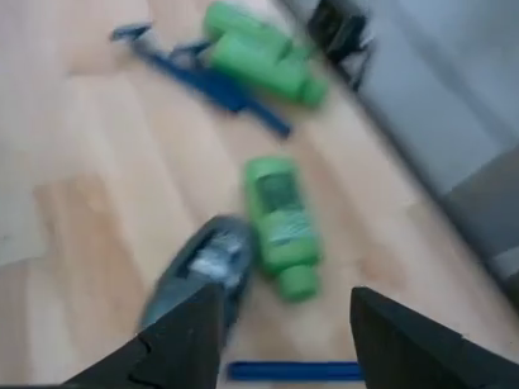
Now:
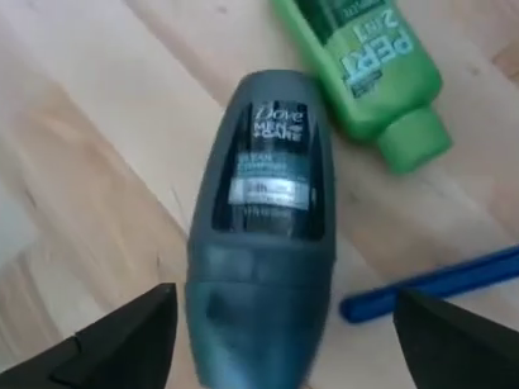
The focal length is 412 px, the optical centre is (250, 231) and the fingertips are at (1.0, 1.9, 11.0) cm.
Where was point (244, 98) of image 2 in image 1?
[213, 224]
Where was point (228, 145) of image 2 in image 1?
[197, 244]
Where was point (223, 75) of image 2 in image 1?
[201, 210]
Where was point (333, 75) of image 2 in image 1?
[264, 232]
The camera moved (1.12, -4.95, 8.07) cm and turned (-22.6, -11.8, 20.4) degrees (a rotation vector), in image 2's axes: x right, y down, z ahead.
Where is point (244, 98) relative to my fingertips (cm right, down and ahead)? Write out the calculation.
Same point in image 1: (213, 224)
Lens distortion: small
With the camera's turn undone = (213, 224) rotated by (22.6, 11.8, -20.4) degrees = (267, 53)
Shift in y = 53 - 98 = -45 px
Pixels from centre = 53 - 231 = -178 px
Depth = (focal length * move down - pixels from centre * move ahead) / shift = (412 * (-4.95) - (-178) * 8.07) / (-45) = (-2039.4 - (-1436.46)) / (-45) = -602.94 / (-45) = 13.4 cm
Right of the camera = (x - centre x) * depth / focal length = (244 - 250) * 13.4 / 412 = -0.2 cm
Down from the camera = (y - centre y) * depth / focal length = (98 - 231) * 13.4 / 412 = -4.3 cm
Offset = (right, down, depth) - fingertips = (-0.2, -4.3, 13.4) - (1.0, 1.9, 11.0) = (-1.2, -6.2, 2.4) cm
Between the fingers? no
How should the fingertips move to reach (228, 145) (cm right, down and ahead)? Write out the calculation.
Same point in image 1: (197, 244)
Lens distortion: small
With the camera's turn undone = (197, 244) rotated by (22.6, 11.8, -20.4) degrees = (259, 82)
Shift in y = 82 - 145 = -63 px
Pixels from centre = 82 - 231 = -149 px
Depth = (focal length * move down - pixels from centre * move ahead) / shift = (412 * (-4.95) - (-149) * 8.07) / (-63) = (-2039.4 - (-1202.43)) / (-63) = -836.97 / (-63) = 13.3 cm
Right of the camera = (x - centre x) * depth / focal length = (228 - 250) * 13.3 / 412 = -0.7 cm
Down from the camera = (y - centre y) * depth / focal length = (145 - 231) * 13.3 / 412 = -2.8 cm
Offset = (right, down, depth) - fingertips = (-0.7, -2.8, 13.3) - (1.0, 1.9, 11.0) = (-1.7, -4.7, 2.3) cm
Between the fingers? no
